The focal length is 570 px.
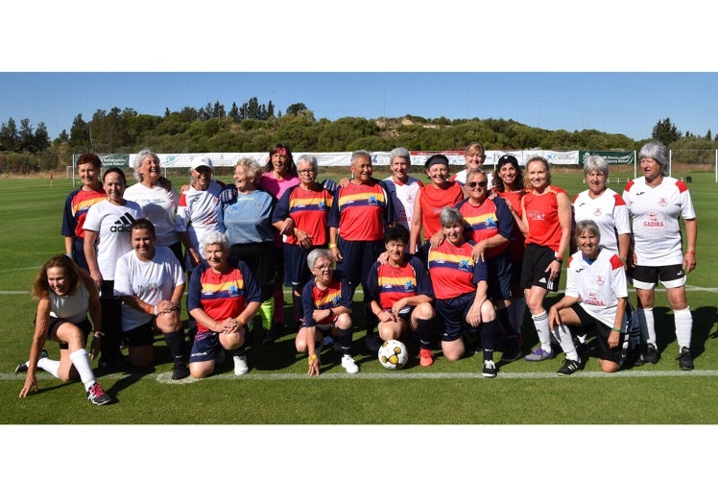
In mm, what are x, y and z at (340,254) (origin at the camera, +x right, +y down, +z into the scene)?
(-179, 32, 5504)

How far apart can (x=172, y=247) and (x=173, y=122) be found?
76880mm

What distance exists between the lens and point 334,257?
17.6 feet

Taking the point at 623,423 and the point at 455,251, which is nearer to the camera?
the point at 623,423

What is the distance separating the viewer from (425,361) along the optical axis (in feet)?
16.5

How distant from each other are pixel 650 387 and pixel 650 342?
838mm

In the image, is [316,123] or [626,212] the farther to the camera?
[316,123]

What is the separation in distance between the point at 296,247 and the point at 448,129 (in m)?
65.8

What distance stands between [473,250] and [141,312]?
9.77 ft

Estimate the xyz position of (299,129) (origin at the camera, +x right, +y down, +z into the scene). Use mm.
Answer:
(-6920, -14346, 67312)

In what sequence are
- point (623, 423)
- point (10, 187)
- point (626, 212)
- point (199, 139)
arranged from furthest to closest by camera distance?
point (199, 139), point (10, 187), point (626, 212), point (623, 423)

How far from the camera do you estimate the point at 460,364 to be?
16.5ft

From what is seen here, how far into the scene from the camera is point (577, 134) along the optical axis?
67438mm

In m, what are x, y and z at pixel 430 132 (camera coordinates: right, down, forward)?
(8.44, -13.99, 67.75)

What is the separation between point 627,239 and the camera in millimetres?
4934

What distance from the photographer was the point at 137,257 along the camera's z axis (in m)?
4.95

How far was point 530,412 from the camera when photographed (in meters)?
3.93

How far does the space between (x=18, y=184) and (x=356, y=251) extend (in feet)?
134

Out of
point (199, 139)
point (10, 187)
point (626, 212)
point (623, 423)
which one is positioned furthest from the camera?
point (199, 139)

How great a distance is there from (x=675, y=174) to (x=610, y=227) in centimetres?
4435

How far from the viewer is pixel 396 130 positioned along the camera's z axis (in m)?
78.1

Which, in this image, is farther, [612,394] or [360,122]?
[360,122]

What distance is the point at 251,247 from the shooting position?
5.53 metres
